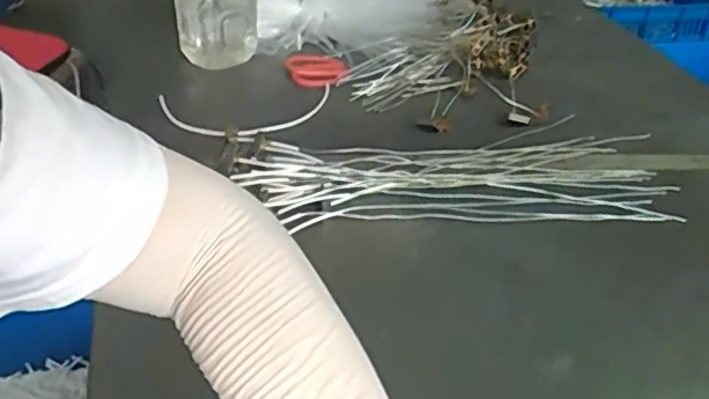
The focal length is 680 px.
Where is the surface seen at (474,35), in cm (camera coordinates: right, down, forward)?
(19.5, -26.6, 109.1)

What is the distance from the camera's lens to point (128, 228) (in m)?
0.294

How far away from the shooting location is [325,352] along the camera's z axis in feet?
1.060

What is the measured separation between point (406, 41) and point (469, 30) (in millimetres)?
105

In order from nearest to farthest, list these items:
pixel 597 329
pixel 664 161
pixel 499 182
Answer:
pixel 597 329
pixel 499 182
pixel 664 161

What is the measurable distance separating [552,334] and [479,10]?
0.630m

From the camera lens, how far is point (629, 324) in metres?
0.672

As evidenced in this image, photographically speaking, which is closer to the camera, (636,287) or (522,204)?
(636,287)

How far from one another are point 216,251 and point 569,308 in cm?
45.4

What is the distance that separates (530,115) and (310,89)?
1.118 feet

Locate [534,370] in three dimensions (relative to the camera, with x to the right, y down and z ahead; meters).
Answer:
(0.166, 0.157, 0.631)

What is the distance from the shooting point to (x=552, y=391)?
0.621 m

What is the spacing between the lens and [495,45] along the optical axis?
1.096 meters

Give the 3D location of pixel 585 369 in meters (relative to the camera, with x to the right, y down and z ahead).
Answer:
(0.214, 0.157, 0.633)

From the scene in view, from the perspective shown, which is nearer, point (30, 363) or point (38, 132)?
point (38, 132)

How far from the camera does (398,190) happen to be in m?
0.791

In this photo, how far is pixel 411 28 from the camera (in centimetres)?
113.7

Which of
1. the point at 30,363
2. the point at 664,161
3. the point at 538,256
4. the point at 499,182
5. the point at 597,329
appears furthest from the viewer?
the point at 30,363

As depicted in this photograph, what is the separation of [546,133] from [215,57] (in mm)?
527

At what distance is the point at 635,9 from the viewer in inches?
78.51

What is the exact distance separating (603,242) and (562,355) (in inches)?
7.63

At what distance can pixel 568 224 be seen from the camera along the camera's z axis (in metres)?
0.797

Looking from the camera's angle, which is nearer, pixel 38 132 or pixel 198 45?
pixel 38 132
